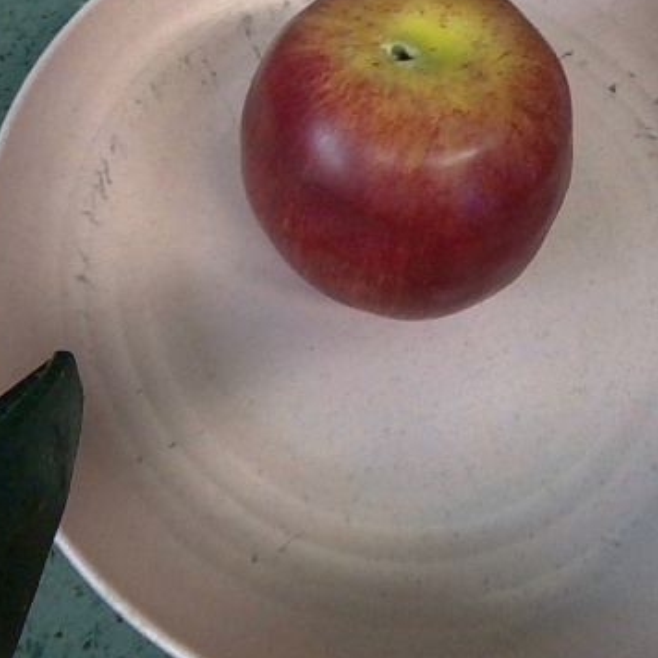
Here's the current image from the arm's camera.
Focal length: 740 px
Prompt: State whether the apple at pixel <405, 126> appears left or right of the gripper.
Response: right

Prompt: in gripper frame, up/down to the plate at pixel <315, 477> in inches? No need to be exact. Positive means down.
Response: 3

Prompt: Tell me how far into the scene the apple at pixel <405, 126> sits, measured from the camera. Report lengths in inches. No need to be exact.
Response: 6

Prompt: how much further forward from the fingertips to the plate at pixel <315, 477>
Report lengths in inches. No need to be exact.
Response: 2

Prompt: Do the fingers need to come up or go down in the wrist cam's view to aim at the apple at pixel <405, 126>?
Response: up

